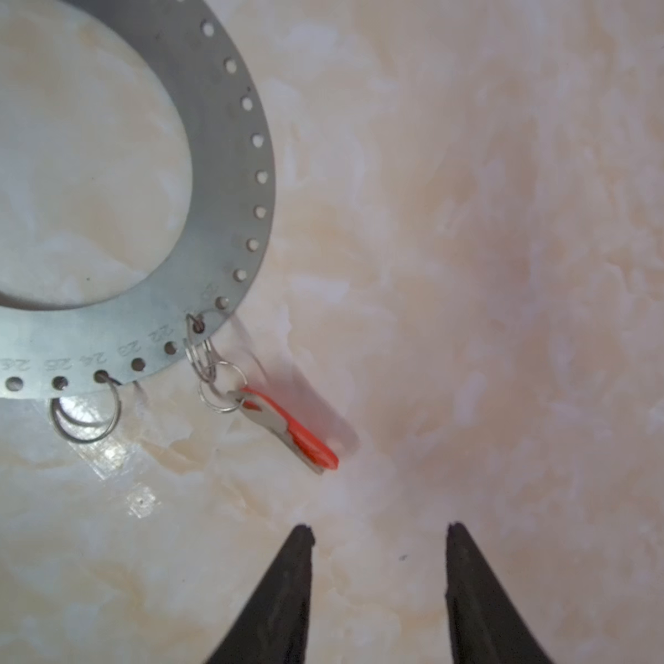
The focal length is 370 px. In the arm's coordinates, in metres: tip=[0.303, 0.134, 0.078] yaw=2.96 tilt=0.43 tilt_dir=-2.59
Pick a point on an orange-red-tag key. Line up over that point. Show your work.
Orange-red-tag key: pixel (292, 428)
Spot straight below the gripper: (320, 429)
Offset right in the picture ≈ -0.012 m
Offset up in the picture ≈ 0.004 m
Picture right, in the arm's axes = (cos(yaw), sin(yaw)) = (cos(2.96), sin(2.96)) = (-0.984, 0.181)
Picture up, in the arm's axes = (-sin(yaw), cos(yaw)) = (-0.181, -0.984)
Move = offset right × picture right + offset up × picture up = -0.012 × (-0.984, 0.181) + 0.004 × (-0.181, -0.984) = (0.011, -0.006) m
Goal = tip + move = (0.303, 0.134) + (0.011, -0.006) = (0.314, 0.128) m
Distance to move = √(0.011² + (-0.006)²) = 0.013 m
Lined up before moving (within 0.02 m)? 0.013 < 0.02, so yes
